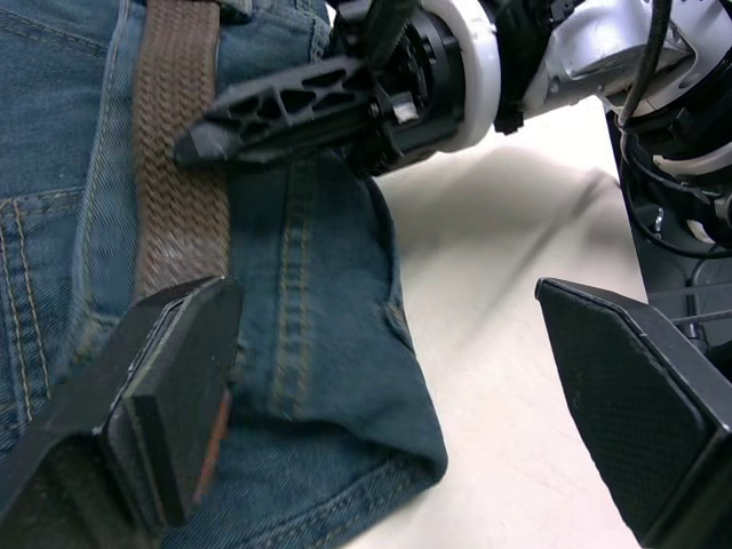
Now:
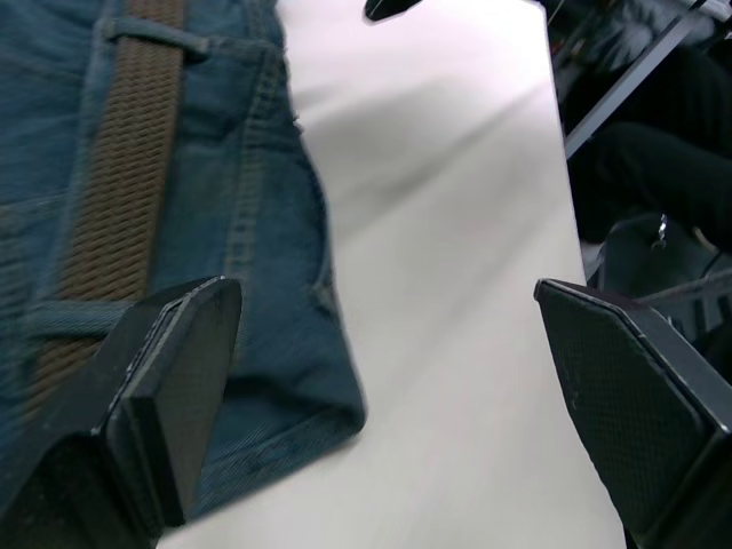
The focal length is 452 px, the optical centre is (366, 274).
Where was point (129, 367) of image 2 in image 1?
on the gripper
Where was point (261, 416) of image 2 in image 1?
[330, 467]
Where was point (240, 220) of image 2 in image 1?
[293, 233]
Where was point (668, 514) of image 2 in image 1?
on the gripper
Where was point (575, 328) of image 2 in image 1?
on the gripper
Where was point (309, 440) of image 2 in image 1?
[383, 494]
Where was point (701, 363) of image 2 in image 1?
on the gripper
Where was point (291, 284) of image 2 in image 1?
[354, 307]
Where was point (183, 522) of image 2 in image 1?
on the gripper
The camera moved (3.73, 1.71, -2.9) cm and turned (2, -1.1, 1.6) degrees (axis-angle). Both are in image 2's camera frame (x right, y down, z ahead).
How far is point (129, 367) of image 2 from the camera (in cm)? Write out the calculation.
Same point in image 1: it moves with the camera, so can't triangulate
Estimated depth ≈ 6.0 cm
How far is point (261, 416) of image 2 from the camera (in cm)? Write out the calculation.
Same point in image 1: (330, 467)
Lens distortion: small
With the camera's turn undone = (330, 467) rotated by (-2, 1.1, -1.6) degrees = (344, 487)
Parallax in x = 344 - 261 = 83 px
Pixels from centre = 344 - 366 = -22 px
Depth = (focal length * move right - pixels from centre * move ahead) / parallax = (452 * 3.73 - (-22) * (-2.9)) / 83 = (1685.96 - 63.8) / 83 = 1622.16 / 83 = 19.5 cm
